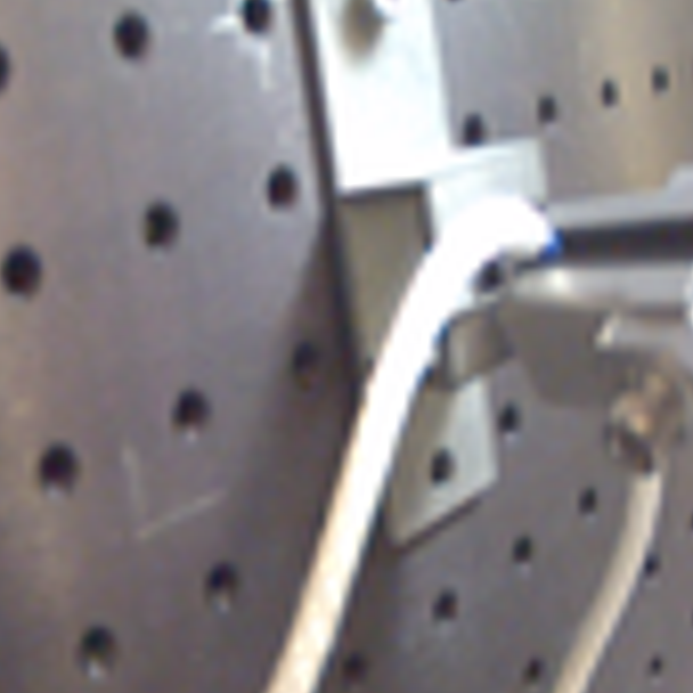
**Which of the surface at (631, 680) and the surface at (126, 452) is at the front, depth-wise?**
the surface at (126, 452)

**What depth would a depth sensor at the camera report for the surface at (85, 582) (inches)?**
5.3 inches

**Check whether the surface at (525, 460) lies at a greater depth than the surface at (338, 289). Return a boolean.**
true

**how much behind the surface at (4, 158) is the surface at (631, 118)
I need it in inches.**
3.5 inches

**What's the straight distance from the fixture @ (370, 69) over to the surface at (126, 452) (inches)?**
2.8 inches

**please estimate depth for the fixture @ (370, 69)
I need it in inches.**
6.3 inches

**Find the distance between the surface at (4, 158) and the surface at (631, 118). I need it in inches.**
6.2 inches

